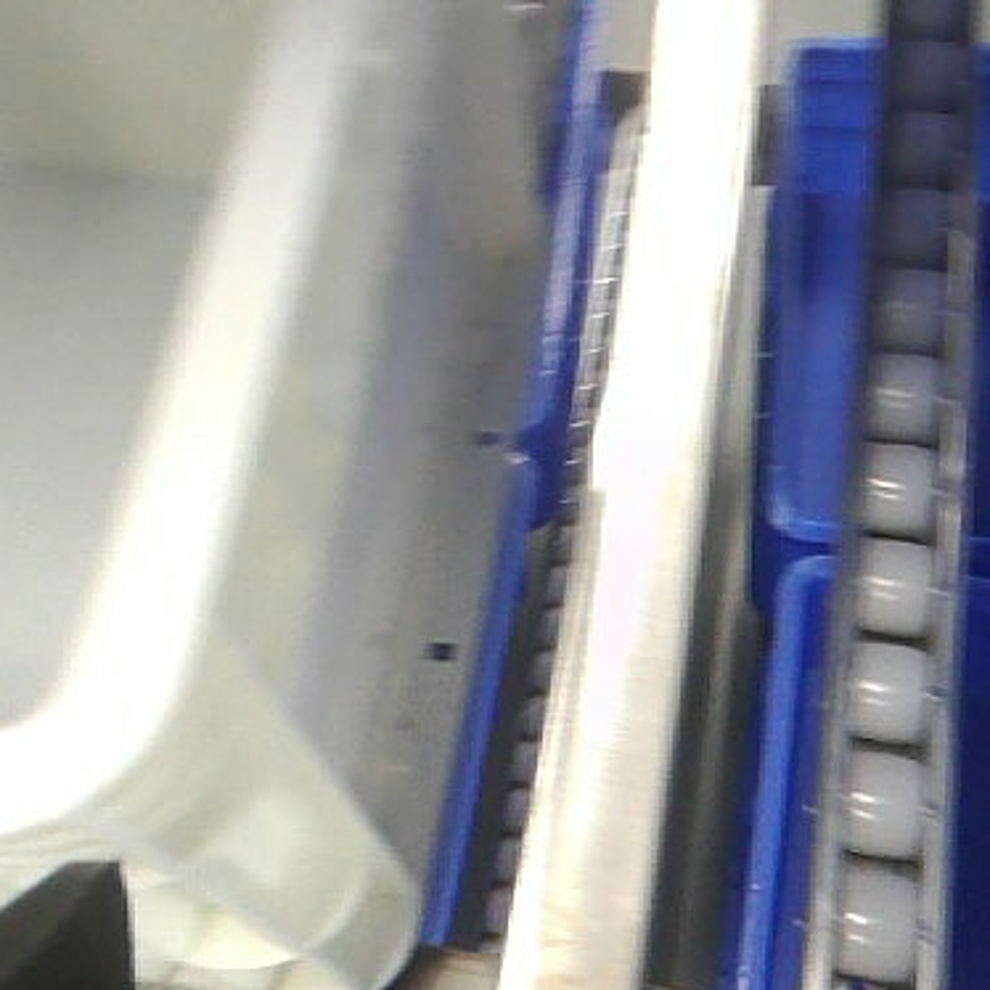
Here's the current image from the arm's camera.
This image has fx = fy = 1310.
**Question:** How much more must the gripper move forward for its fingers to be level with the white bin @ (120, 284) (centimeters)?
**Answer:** Roughly 35.2 centimeters.

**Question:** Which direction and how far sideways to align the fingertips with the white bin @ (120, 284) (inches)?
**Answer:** Left: 6.0 inches.

